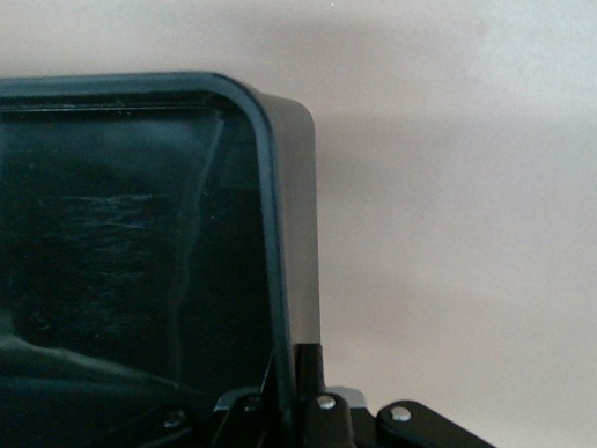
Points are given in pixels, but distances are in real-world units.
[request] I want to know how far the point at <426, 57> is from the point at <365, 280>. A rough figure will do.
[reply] Close to 19 centimetres.
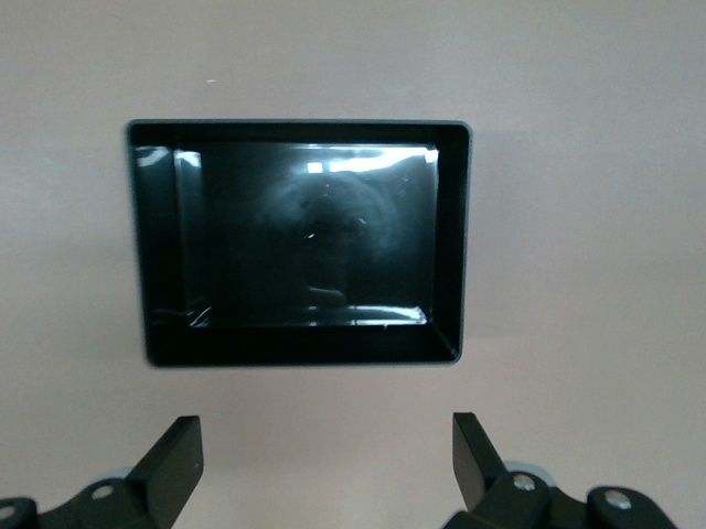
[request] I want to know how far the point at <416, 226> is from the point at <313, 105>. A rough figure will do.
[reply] Close to 18 centimetres.
